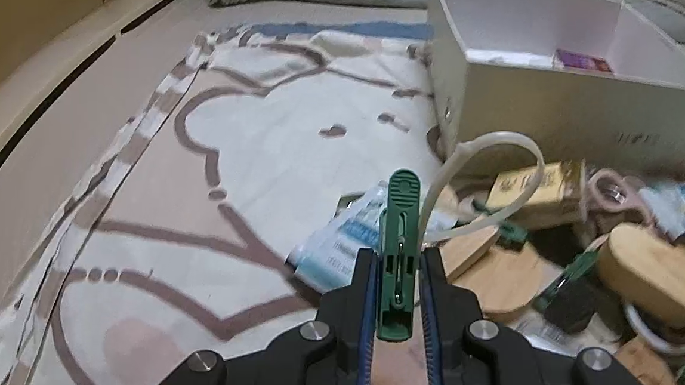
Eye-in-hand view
Need depth of the upright green clothespin at [402, 234] from the camera. Report lengths in m.
0.107 m.

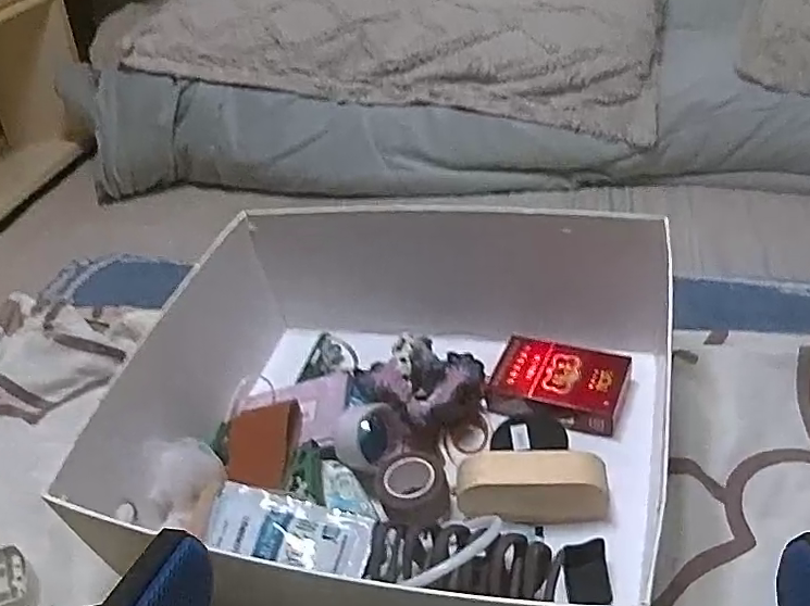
Need depth of the red packet at [561, 382] from the camera. Report lengths in m.
0.441 m.

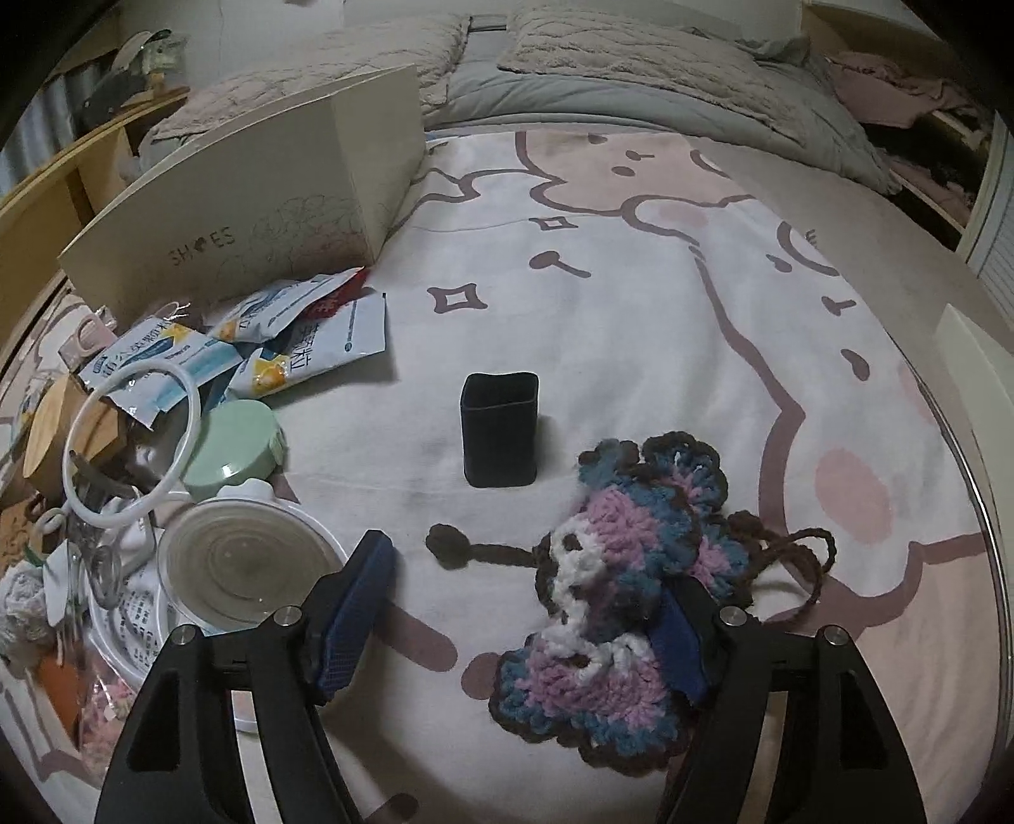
Need depth of the crocheted butterfly at [628, 571] from the camera. Report lengths in m.
0.084 m.

